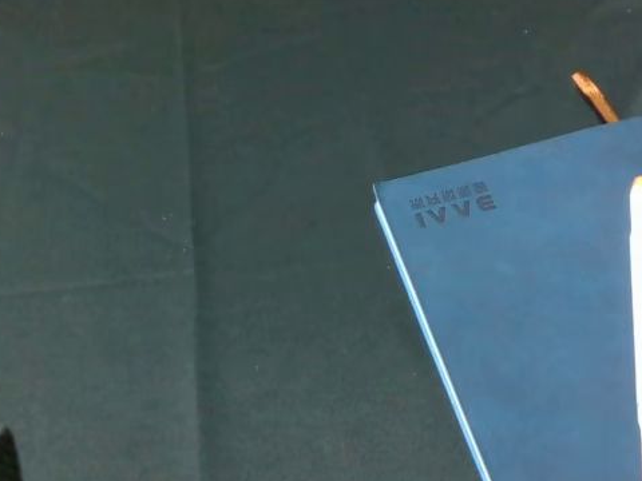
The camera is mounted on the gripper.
<question>Distance of point <408, 191> from the lens?
a: 0.67 meters b: 0.44 meters</question>
<answer>b</answer>
<question>Out of point <392, 4> and point <252, 229>, which one is the farther away?
a: point <252, 229> b: point <392, 4></question>
<answer>b</answer>
<question>please estimate depth for point <213, 136>
a: 0.79 meters b: 0.50 meters</question>
<answer>b</answer>
<question>What depth would a depth sensor at the camera report for point <102, 92>?
a: 0.97 meters b: 0.53 meters</question>
<answer>b</answer>
<question>In this picture, how far from the camera is point <614, 92>?
a: 0.13 meters b: 0.49 meters c: 0.25 meters d: 0.07 meters</question>
<answer>b</answer>
<question>Now find how far point <392, 4> is from point <102, 92>.
a: 0.07 meters b: 0.14 meters c: 0.10 meters d: 0.20 meters</question>
<answer>d</answer>
<question>Along the viewing direction, how far away is point <35, 175>?
a: 0.49 meters b: 0.74 meters c: 0.22 meters d: 0.33 meters</question>
<answer>a</answer>
